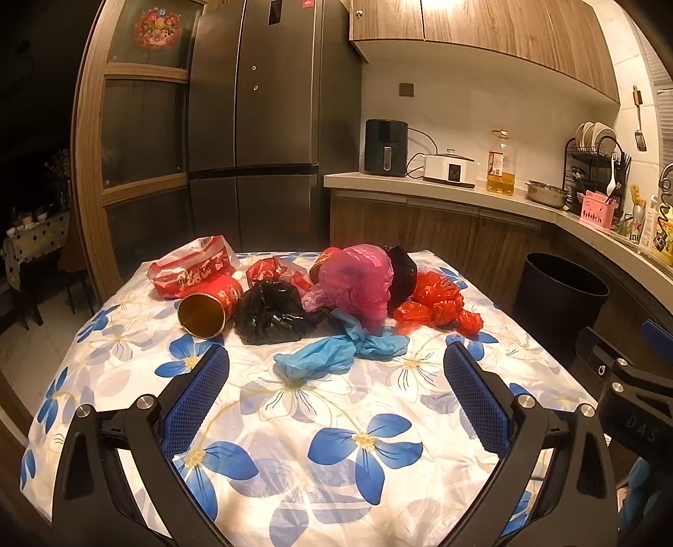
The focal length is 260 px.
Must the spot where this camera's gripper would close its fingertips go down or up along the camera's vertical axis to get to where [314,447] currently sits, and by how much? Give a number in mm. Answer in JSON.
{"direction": "down", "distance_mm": 111}

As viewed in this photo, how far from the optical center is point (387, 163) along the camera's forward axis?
1.167 meters

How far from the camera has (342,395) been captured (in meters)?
0.242

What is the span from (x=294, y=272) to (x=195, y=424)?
290 millimetres

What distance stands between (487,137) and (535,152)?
33.0 cm

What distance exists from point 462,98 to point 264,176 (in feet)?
3.938

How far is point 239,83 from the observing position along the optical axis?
827 millimetres

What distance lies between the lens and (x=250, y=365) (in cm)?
26.7

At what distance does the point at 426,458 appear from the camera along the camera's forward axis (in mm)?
177

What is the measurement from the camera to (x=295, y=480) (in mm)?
154

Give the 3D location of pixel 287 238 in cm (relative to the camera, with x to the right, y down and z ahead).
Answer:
(-19.7, -15.2, 105.5)

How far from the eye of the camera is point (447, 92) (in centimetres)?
112.0

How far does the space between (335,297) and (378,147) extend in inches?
42.97

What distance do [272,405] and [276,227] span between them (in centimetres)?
90.8

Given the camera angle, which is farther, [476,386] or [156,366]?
[156,366]

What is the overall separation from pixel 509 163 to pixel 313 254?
44.84 inches

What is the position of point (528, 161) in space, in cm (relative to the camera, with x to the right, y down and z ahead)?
(113.6, -67.0, 110.4)

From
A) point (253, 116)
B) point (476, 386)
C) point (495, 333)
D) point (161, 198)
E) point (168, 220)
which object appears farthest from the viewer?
point (168, 220)

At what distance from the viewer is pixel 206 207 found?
113.7cm

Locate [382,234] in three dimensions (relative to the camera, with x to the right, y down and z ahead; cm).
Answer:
(19.4, -16.9, 105.0)

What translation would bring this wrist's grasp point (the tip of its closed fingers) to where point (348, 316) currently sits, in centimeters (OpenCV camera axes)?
(1.7, 1.5, 18.4)

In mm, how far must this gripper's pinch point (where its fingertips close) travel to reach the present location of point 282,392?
146

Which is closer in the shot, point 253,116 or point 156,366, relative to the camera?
point 156,366

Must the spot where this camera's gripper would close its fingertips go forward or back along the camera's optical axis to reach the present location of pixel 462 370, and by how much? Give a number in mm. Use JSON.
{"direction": "back", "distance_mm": 41}

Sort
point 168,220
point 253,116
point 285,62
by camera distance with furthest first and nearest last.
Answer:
point 168,220, point 253,116, point 285,62

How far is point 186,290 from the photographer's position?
38.4 centimetres

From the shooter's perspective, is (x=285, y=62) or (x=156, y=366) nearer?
(x=156, y=366)
